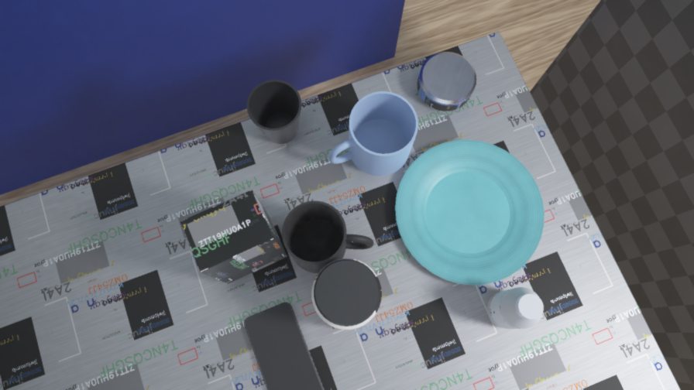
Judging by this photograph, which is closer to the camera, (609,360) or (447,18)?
(609,360)

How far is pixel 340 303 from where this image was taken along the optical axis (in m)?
0.64

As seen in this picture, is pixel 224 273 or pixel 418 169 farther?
pixel 418 169

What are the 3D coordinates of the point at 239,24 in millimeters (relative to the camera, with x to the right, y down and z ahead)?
(-222, -354, 1124)

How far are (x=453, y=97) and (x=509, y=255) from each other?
0.793 ft

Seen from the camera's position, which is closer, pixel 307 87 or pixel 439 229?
pixel 439 229

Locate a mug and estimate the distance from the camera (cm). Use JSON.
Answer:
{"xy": [379, 133], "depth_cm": 81.2}

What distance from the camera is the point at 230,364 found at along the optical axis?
0.73 metres

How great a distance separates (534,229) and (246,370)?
0.44 metres

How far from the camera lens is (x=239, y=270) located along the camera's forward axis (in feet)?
2.31

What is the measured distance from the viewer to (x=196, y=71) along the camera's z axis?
1230 millimetres

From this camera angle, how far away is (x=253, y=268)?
2.408 ft

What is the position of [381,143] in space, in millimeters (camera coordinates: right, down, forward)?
(51, -77, 808)

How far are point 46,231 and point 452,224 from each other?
581mm

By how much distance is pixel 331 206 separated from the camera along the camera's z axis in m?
0.68

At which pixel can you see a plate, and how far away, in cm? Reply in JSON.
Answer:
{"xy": [469, 212], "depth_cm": 78.3}

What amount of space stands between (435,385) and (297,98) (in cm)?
43.3

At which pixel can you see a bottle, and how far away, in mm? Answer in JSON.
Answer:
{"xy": [515, 309], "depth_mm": 665}

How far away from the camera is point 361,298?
0.64 meters

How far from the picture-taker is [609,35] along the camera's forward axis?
934 mm
